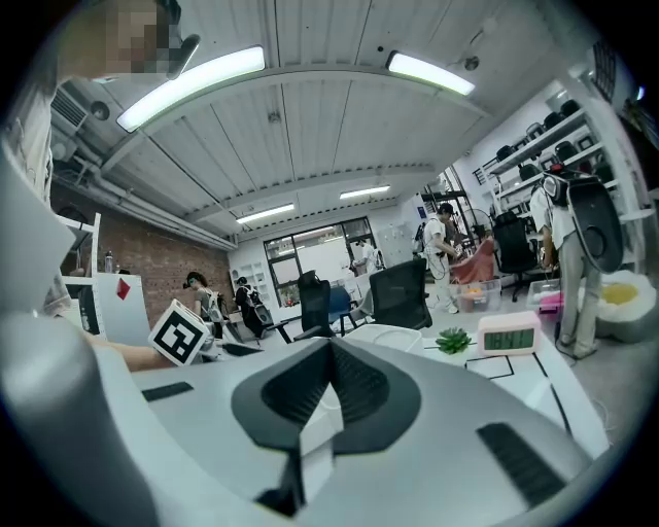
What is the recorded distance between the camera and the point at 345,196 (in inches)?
120.00

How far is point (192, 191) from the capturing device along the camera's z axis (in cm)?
192.0

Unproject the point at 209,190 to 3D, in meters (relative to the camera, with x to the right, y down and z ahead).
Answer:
(-2.014, -1.159, 2.093)

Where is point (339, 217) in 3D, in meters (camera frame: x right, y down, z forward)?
(0.260, -1.183, 4.236)

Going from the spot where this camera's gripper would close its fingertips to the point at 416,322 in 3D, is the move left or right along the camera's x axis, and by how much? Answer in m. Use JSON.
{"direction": "right", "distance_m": 0.697}

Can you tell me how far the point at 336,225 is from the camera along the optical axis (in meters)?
4.230

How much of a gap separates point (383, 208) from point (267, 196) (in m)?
3.261

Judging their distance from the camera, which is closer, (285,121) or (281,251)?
(285,121)

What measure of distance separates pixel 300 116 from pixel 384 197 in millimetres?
3563

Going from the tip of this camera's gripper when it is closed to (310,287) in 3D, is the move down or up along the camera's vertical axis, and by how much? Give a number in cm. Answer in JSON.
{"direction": "down", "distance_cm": 22.8}

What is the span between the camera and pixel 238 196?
2532 millimetres

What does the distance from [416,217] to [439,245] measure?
321.9 centimetres

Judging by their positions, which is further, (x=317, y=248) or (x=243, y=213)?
(x=317, y=248)

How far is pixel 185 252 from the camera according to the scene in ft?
7.918

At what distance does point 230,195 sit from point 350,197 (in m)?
2.851

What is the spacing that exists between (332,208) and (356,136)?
246.7 cm

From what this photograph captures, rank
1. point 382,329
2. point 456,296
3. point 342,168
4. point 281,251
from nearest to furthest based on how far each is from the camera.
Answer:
point 382,329 → point 456,296 → point 342,168 → point 281,251

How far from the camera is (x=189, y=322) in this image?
16.7cm

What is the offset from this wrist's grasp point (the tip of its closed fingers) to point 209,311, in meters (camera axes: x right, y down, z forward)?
(-1.435, 0.563, 1.435)

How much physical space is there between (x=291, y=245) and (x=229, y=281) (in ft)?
6.575

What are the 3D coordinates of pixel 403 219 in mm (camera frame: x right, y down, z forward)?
(2197, -1213, 4340)

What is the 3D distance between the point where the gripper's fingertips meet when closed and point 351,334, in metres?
0.364

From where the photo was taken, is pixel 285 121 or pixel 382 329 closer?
pixel 382 329

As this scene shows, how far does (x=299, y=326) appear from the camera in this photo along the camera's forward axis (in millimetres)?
3458

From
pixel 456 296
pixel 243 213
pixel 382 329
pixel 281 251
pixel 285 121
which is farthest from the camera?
pixel 281 251

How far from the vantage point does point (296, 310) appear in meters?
3.941

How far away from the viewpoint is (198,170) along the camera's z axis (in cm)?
159.7
